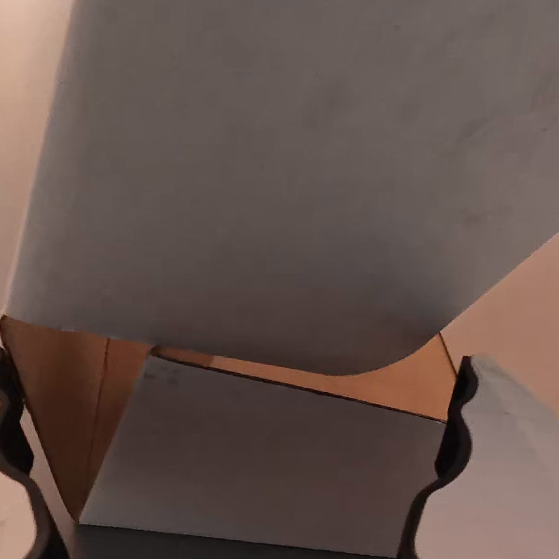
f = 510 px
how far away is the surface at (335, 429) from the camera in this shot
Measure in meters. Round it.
0.14 m
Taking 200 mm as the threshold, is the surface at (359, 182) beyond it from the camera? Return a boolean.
false
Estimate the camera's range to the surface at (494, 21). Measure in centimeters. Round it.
8 cm
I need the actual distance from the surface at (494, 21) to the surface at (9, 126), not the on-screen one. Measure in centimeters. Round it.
32 cm
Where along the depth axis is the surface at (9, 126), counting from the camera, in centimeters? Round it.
33 cm
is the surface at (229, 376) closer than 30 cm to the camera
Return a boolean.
true
